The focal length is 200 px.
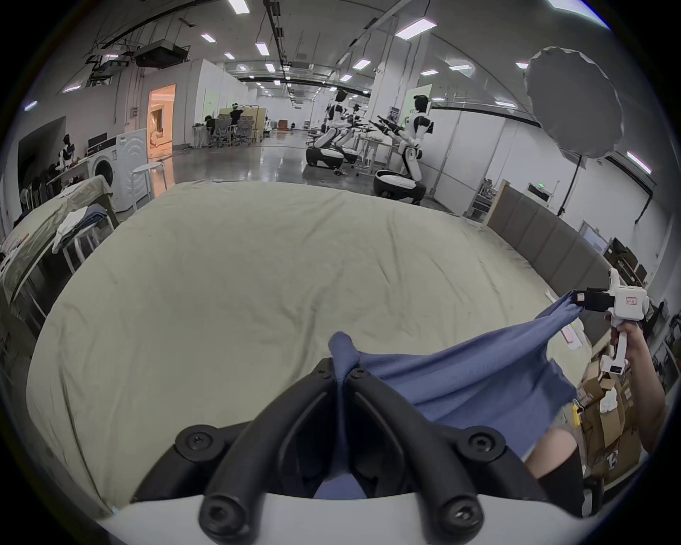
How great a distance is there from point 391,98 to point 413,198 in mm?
4328

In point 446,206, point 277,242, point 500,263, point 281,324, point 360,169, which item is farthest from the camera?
point 360,169

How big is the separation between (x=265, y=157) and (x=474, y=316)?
16.316 feet

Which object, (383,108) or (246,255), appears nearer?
(246,255)

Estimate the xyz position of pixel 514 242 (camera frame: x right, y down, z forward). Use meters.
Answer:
(1.127, -0.203, 0.982)

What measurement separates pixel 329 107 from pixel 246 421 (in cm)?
415.6

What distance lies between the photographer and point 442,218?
39.67 inches

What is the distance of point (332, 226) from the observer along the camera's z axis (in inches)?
23.87

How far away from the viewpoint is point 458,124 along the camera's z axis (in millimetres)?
2447

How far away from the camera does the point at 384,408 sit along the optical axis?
69 millimetres

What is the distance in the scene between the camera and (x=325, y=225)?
23.80 inches

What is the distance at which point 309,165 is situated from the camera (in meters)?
3.606

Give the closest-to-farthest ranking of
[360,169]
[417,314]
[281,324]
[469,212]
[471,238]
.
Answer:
1. [281,324]
2. [417,314]
3. [471,238]
4. [469,212]
5. [360,169]

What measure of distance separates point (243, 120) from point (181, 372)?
22.619ft

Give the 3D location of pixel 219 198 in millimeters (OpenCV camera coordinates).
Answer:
(-462, -286, 643)

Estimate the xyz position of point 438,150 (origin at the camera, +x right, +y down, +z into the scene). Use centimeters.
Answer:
(184.1, -230.5, 303.8)

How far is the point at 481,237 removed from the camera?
0.945 metres

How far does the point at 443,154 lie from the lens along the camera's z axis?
115.49 inches

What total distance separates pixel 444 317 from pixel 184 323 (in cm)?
49.5

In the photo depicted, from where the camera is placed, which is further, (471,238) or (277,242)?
(471,238)

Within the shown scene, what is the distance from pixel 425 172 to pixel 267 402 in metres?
4.348

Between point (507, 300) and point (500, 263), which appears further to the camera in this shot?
point (500, 263)

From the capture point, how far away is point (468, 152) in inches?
93.47
